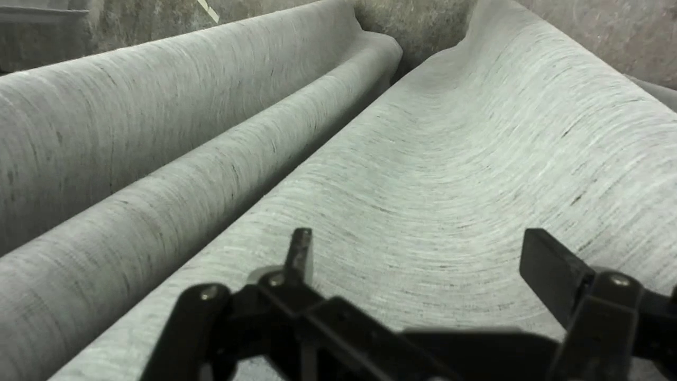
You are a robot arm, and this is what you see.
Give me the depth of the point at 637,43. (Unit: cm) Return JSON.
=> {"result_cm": 131}
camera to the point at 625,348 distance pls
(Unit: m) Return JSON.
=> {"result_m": 0.08}
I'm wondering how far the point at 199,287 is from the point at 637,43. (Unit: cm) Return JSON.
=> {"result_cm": 168}
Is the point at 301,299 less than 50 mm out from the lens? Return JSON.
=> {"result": false}
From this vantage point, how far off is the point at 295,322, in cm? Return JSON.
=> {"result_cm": 10}
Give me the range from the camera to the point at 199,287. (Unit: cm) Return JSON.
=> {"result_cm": 11}
